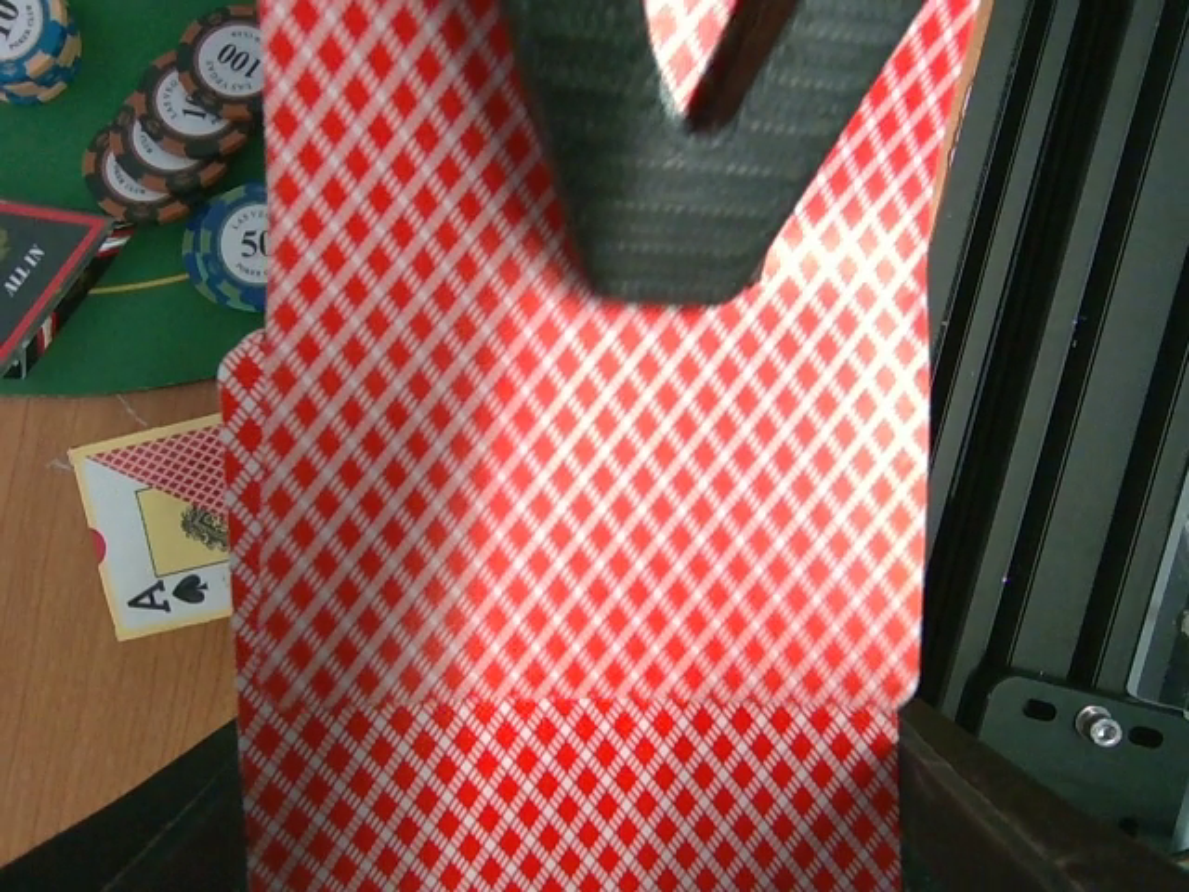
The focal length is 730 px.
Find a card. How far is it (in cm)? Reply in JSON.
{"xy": [151, 484], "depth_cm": 23.2}
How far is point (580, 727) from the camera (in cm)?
7.1
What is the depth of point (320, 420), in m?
0.07
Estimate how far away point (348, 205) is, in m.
0.06
